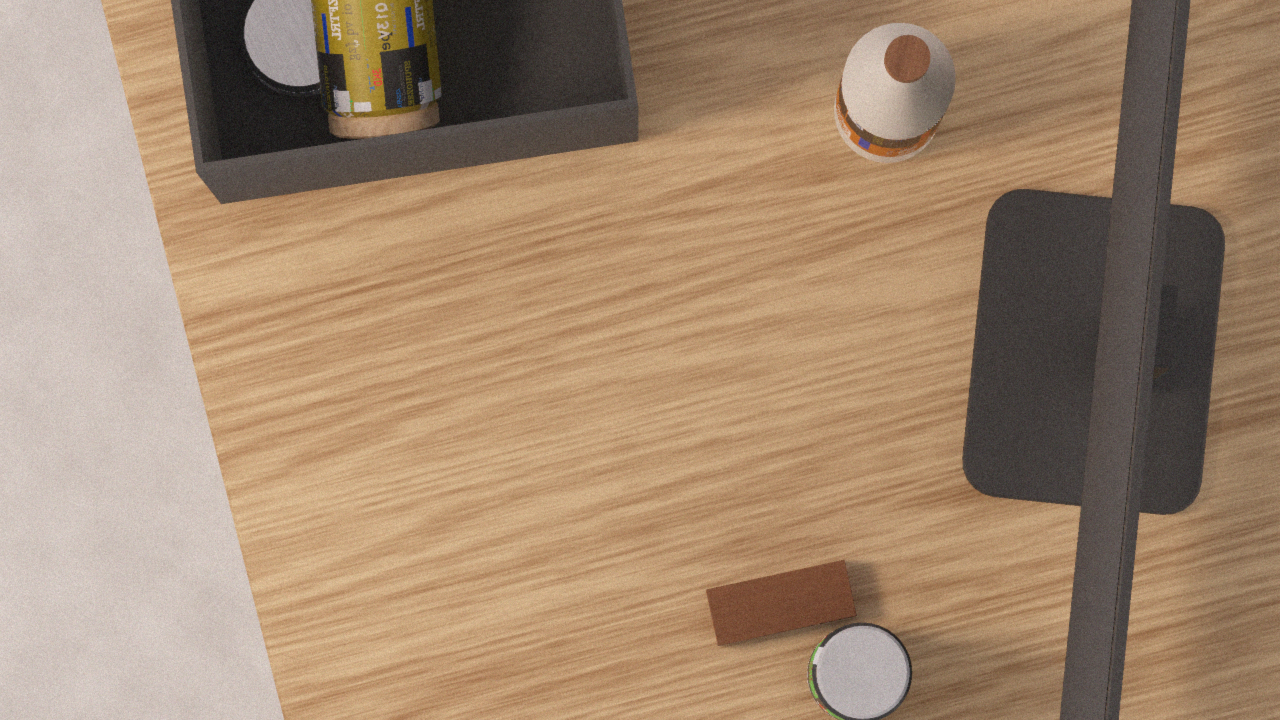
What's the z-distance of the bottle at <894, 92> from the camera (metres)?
Approx. 3.65 m
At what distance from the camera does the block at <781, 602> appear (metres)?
Approx. 3.84 m
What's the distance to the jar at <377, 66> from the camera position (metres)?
Approx. 3.77 m
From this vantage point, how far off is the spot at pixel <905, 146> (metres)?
Approx. 3.78 m
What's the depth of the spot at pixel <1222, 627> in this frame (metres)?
Approx. 3.86 m
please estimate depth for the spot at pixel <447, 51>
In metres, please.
Approx. 3.89 m
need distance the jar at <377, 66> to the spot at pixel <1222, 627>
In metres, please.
Approx. 0.72 m
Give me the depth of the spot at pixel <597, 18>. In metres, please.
Approx. 3.89 m
